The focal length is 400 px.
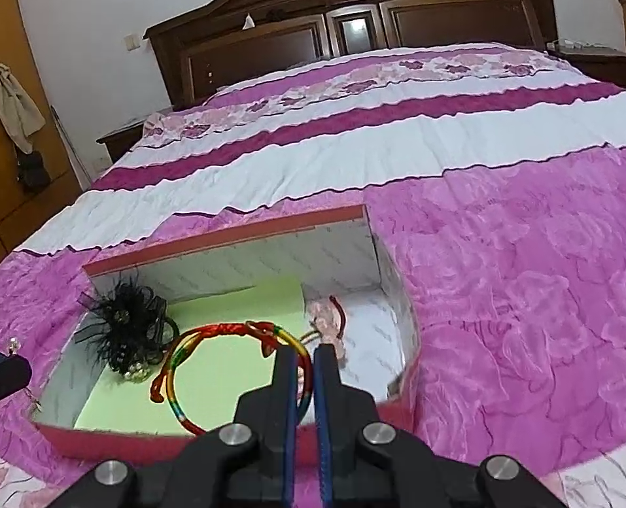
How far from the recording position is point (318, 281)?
0.339 metres

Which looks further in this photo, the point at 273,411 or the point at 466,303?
the point at 466,303

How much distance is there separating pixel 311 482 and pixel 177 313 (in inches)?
8.26

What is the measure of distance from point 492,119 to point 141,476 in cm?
76.8

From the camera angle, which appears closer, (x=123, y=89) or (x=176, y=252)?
(x=176, y=252)

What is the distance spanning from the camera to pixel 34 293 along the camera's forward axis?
50.7cm

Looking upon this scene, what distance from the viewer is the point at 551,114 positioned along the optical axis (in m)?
0.640

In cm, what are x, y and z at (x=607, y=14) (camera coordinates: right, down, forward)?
(153.7, -124.1, 137.3)

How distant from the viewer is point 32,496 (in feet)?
0.687

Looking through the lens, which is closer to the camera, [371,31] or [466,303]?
[466,303]

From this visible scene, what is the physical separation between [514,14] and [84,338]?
77.55 inches

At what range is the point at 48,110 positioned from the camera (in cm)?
197.5

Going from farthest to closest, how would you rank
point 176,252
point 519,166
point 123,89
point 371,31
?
point 123,89
point 371,31
point 519,166
point 176,252

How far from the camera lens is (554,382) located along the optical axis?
0.210m

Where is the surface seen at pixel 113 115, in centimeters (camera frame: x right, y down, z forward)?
(-115.4, -80.9, 202.7)

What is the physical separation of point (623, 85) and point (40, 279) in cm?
216.4

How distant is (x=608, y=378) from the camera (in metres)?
0.196

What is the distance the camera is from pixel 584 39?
4.858 feet

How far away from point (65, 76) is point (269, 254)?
2.395m

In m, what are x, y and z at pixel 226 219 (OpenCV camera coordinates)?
(-0.116, -0.047, 0.532)

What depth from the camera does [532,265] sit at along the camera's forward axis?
0.978ft

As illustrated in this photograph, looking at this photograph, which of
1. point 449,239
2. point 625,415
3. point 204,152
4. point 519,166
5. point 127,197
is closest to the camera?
point 625,415

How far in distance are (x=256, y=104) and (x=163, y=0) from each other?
1.022m
